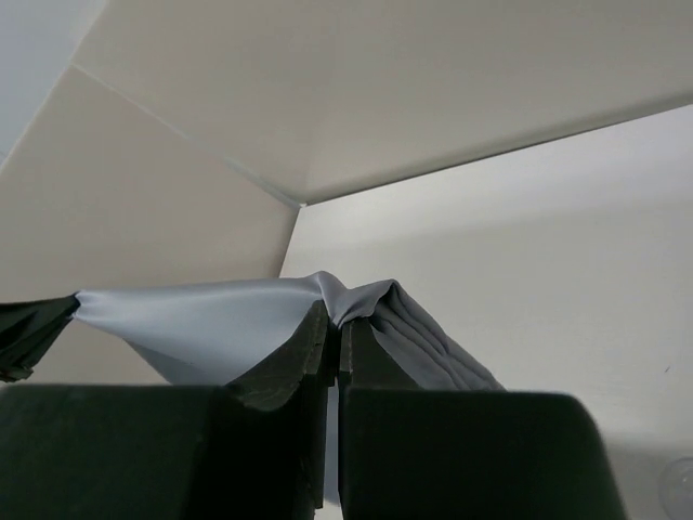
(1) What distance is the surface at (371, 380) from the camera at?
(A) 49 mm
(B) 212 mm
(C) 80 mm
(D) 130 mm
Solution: C
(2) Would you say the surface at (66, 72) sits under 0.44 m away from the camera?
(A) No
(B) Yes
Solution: A
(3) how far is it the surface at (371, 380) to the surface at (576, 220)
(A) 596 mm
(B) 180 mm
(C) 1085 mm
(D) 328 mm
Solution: A
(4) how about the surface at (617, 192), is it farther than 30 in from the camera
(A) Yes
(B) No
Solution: B
